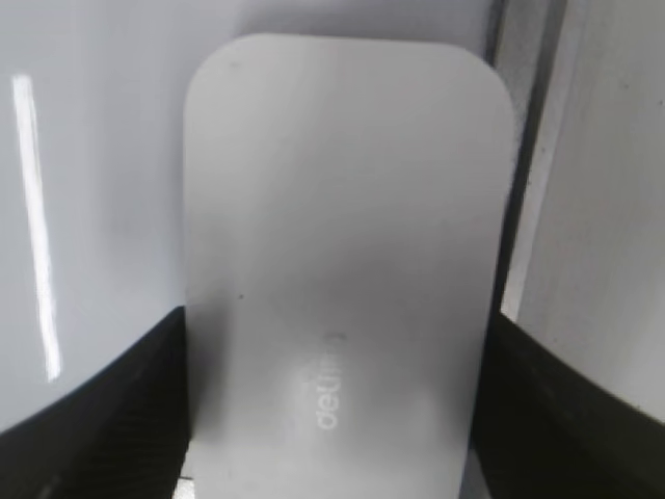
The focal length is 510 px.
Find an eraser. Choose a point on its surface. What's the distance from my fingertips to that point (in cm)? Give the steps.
Where the fingertips would meet: at (329, 337), depth ~ 12.1 cm
Eraser: at (338, 270), depth ~ 10.0 cm
Forward = object depth - fingertip depth = 10.0 - 12.1 = -2.1 cm
Right of the fingertips ~ 0.2 cm
Down from the fingertips ~ -1.8 cm
Total distance = sqrt(forward**2 + right**2 + down**2) = sqrt((-2.1)**2 + 0.2**2 + (-1.8)**2) = 2.8 cm
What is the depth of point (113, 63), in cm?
13.4
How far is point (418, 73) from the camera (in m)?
0.092
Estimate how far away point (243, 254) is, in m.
0.100
